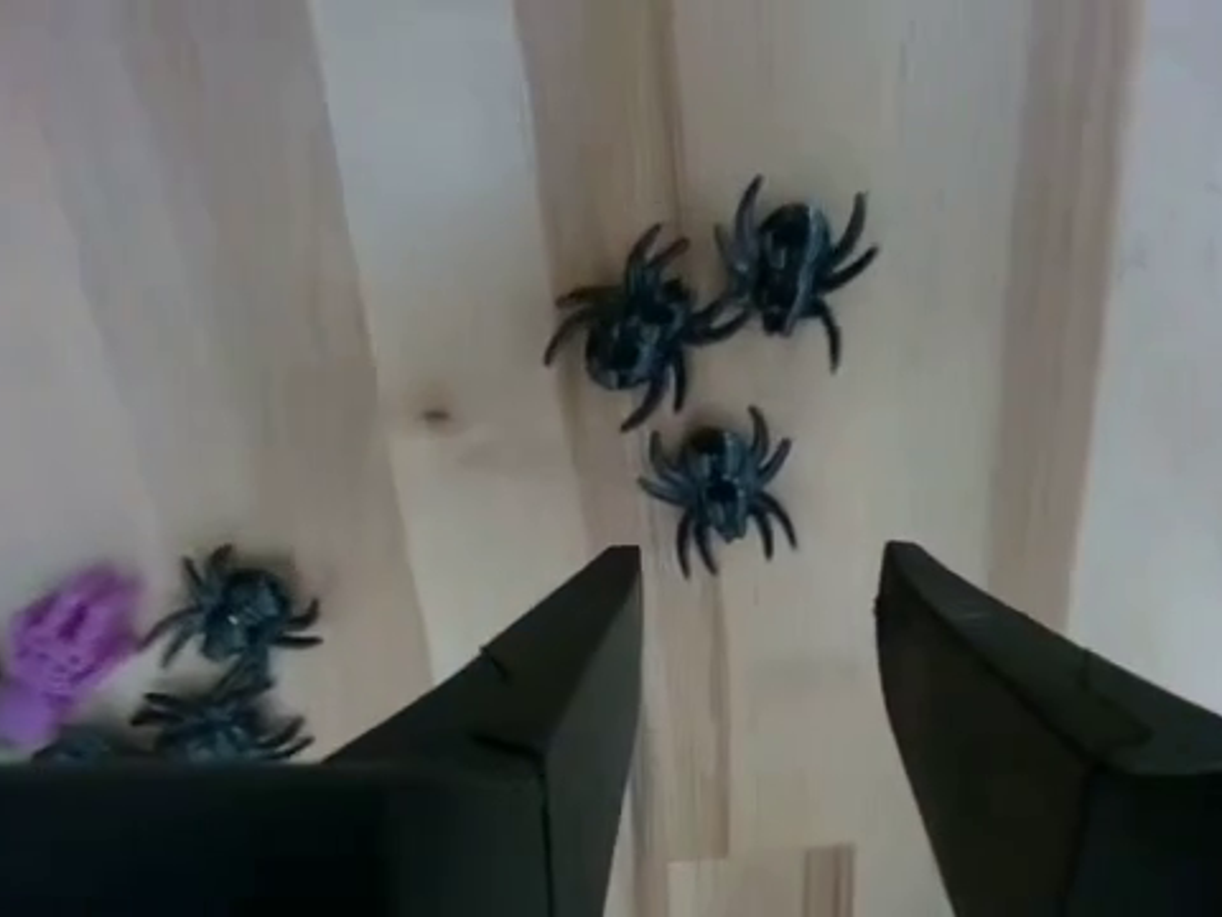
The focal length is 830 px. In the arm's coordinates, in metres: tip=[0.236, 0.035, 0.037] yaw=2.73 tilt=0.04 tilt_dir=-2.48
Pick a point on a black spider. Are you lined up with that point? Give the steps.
Black spider: at (721, 469)
Where the gripper would land: (750, 478)
Gap right in the image ≈ -0.005 m
Gap up in the image ≈ 0.002 m
Image right, in the arm's axes = (cos(yaw), sin(yaw)) = (cos(2.73), sin(2.73)) = (-0.916, 0.400)
Image up, in the arm's axes = (-sin(yaw), cos(yaw)) = (-0.400, -0.916)
Move = gap right * image right + gap up * image up = -0.005 * (-0.916, 0.400) + 0.002 * (-0.400, -0.916) = (0.004, -0.004) m
New position = tip + move = (0.236, 0.035) + (0.004, -0.004) = (0.240, 0.031) m
Length of the move = sqrt(0.004^2 + (-0.004)^2) = 0.006 m
Lined up (within 0.02 m)? 0.006 < 0.02, so yes
